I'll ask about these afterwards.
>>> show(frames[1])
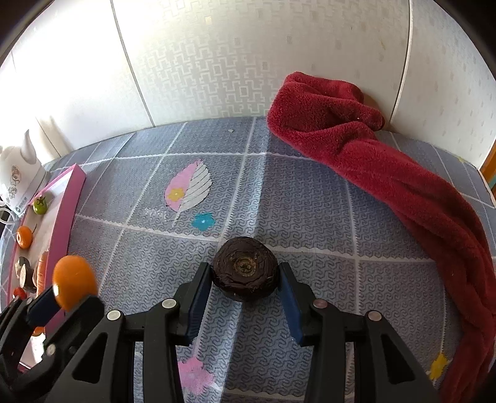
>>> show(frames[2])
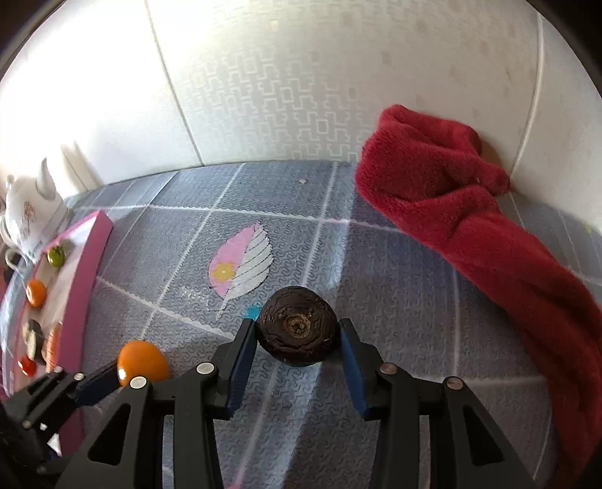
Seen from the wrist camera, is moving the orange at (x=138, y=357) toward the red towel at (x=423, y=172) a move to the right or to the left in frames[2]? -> right
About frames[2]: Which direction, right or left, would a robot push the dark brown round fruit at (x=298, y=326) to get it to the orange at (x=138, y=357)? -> left
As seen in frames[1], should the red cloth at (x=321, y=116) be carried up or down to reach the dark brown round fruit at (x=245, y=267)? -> down
